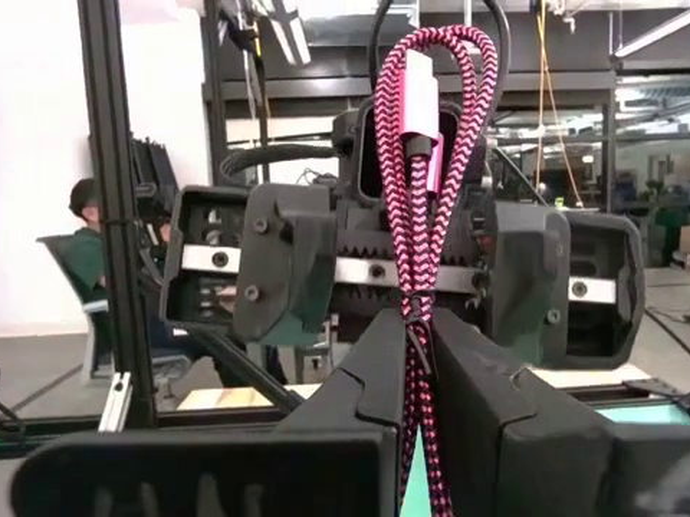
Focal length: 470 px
> How far is point column 659, row 309 from where the picture was taken? In centimetres, please. A rough figure will do.
approx. 345 centimetres
> Give me the range from the camera to point column 558, row 349. In centimetres, please. A rough figure will do.
approx. 16 centimetres
> In terms of depth, which comes first from the camera: point column 646, row 345 or point column 613, row 30?
point column 646, row 345
> Calculate the distance from point column 646, row 345 to point column 28, row 164. In centimetres, please. A rough figure will do.
approx. 463 centimetres
> Let me know the depth of point column 621, row 381. In centimetres, please. A rough figure will do.
approx. 65 centimetres
> Tell me the distance from the camera to point column 28, row 164. In centimetres, please. A rough figure will do.
approx. 375 centimetres
> Depth estimate for point column 249, row 410, please. In centimetres, please. A rough figure will do.
approx. 66 centimetres
> Determine the distance from point column 621, row 381 to point column 659, row 309. In centimetres, please. A rough figure will do.
approx. 348 centimetres
